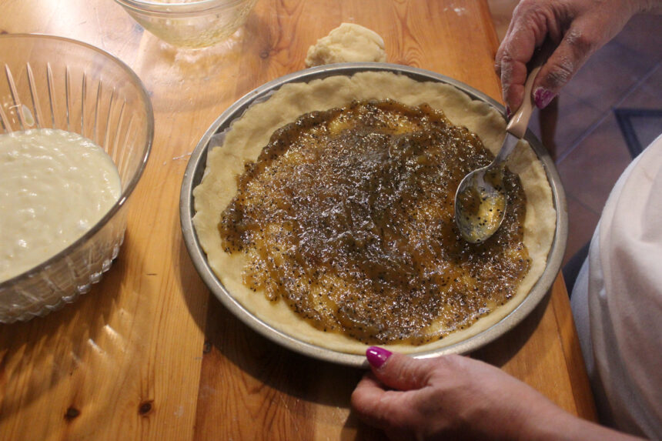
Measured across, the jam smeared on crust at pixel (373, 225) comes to 9 inches.
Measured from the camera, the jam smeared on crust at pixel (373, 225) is 17 inches away.
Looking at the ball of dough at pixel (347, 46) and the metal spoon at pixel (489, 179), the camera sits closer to the metal spoon.
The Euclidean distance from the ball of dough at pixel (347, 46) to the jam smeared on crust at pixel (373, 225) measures 8 inches.
